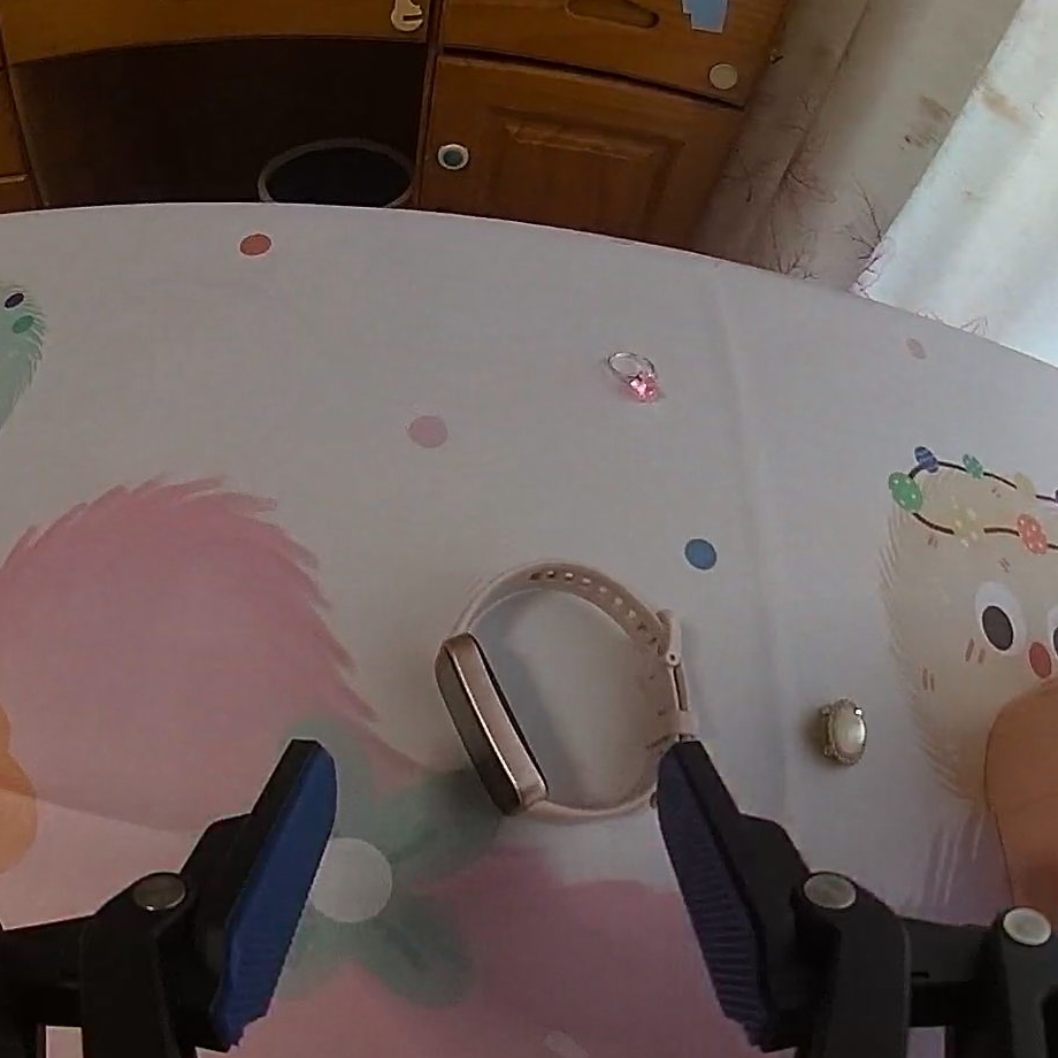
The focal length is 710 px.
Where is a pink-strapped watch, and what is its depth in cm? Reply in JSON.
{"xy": [475, 702], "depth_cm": 15.5}
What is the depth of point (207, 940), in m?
0.069
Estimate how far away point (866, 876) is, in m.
0.171
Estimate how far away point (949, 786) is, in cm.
18.7
